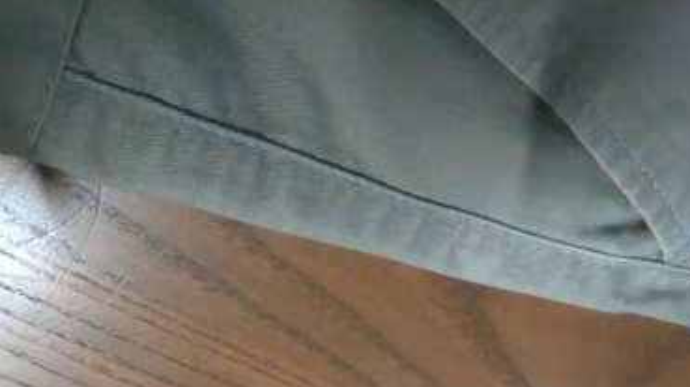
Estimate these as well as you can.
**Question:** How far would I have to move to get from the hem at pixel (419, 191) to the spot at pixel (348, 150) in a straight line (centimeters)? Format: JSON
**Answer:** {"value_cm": 2.0}

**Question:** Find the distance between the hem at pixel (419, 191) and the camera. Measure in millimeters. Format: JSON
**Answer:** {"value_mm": 137}

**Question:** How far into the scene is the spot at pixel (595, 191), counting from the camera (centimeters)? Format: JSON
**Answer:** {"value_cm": 15.4}

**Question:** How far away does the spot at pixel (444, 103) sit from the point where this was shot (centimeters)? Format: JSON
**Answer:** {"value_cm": 13.2}

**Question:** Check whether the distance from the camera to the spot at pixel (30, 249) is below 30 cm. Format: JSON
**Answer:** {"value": true}

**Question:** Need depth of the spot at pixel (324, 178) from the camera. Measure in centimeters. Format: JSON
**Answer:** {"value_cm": 12.9}

